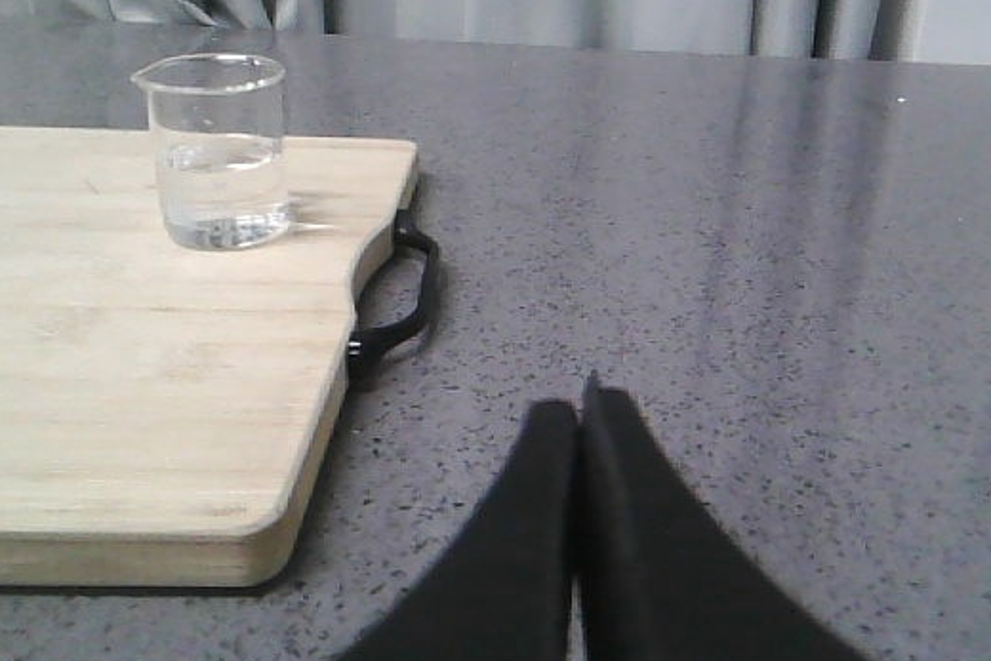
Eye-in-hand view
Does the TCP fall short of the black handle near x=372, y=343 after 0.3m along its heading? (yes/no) No
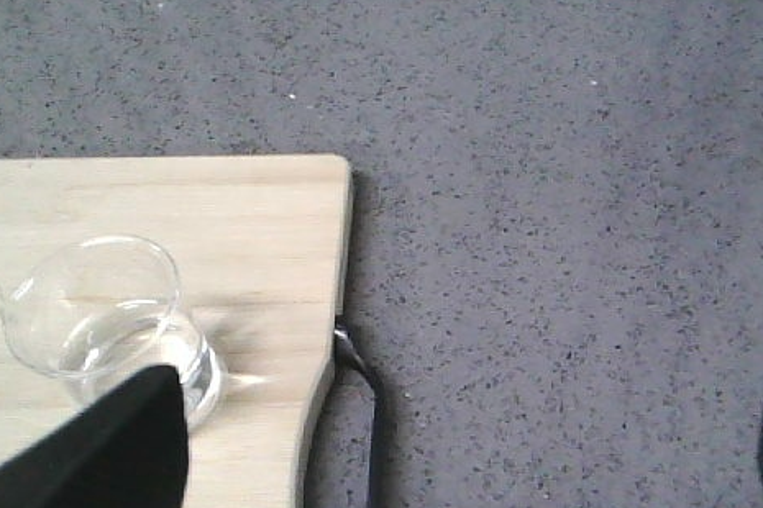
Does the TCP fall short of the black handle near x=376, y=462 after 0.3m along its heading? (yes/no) No
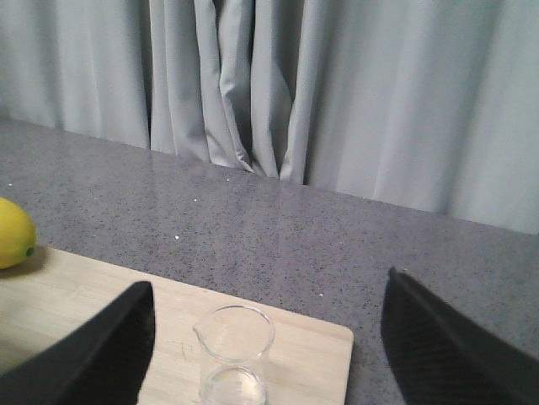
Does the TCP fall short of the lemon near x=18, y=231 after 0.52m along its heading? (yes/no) No
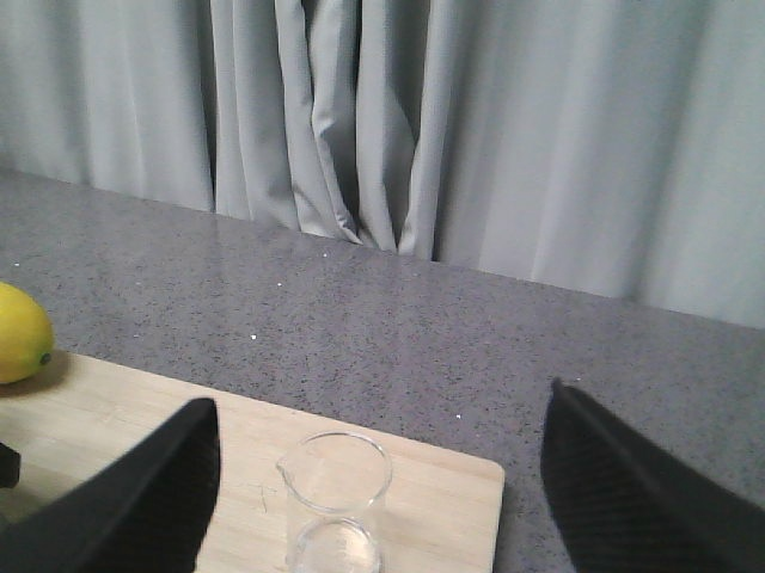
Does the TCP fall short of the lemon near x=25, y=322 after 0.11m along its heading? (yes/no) Yes
